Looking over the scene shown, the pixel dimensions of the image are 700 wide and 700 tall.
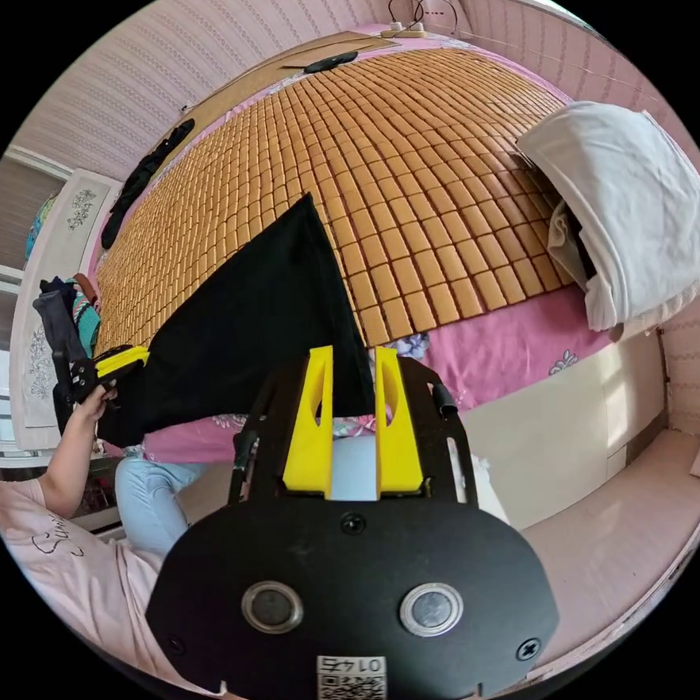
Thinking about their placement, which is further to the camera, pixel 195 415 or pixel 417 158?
pixel 195 415

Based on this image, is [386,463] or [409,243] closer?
[386,463]

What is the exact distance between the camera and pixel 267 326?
265 millimetres

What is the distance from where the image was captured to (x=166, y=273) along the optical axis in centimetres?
38.3

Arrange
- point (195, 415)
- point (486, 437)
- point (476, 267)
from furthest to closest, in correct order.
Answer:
point (486, 437)
point (195, 415)
point (476, 267)

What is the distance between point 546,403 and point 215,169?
1.211m

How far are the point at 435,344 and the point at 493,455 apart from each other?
0.689m

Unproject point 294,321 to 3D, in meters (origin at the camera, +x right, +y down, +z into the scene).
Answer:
(-0.066, -0.034, 0.254)

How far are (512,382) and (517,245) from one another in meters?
0.152

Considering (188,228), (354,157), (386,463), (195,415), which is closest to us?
(386,463)

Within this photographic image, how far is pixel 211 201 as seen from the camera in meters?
0.355

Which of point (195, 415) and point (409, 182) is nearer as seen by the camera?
point (409, 182)

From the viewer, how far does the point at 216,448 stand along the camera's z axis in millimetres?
314

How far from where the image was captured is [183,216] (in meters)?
0.390

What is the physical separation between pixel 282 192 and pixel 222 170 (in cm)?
26.4

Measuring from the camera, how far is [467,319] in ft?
0.670

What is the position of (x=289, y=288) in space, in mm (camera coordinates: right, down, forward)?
(-74, -74, 258)

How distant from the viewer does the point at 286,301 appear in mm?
259

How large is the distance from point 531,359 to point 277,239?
1.097ft

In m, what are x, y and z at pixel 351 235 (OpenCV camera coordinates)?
(0.001, -0.135, 0.244)

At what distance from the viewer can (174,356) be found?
317mm

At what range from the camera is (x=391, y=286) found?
8.89 inches

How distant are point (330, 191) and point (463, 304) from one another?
0.228 m
